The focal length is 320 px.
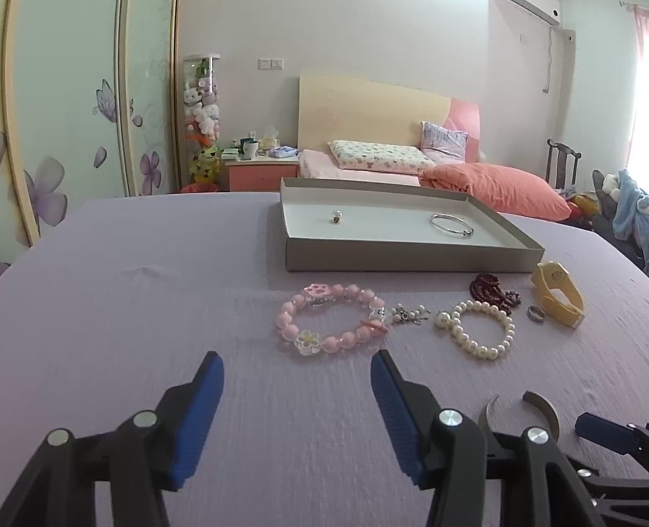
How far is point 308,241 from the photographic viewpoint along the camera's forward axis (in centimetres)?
27.9

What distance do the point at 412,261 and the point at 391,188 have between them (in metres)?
0.211

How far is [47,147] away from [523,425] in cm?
120.1

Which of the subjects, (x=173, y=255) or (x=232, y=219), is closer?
(x=173, y=255)

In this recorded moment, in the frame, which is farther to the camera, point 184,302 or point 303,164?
point 303,164

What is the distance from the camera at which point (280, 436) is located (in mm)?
151

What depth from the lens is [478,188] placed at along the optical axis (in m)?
1.210

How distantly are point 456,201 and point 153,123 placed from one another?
1.739m

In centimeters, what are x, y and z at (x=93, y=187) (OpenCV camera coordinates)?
(-90.4, -31.9, 97.5)

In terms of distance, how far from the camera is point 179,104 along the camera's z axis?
5.915 ft

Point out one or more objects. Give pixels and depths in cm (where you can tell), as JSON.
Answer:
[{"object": "silver bangle", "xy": [452, 226]}, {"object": "pink bead bracelet", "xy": [330, 323]}, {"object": "grey tray", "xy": [402, 259], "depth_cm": 30.3}, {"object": "small charm", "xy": [337, 217], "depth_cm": 39.8}]

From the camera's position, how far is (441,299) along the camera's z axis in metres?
0.279

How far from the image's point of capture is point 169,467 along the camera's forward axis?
0.183ft

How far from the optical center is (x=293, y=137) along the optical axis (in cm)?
215.5

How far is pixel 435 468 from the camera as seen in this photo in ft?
0.198

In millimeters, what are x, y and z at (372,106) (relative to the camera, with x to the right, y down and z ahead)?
(366, -1133, 2068)

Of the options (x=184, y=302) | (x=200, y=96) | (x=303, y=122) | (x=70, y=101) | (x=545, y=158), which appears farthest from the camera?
(x=545, y=158)

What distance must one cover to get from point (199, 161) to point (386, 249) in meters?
1.978
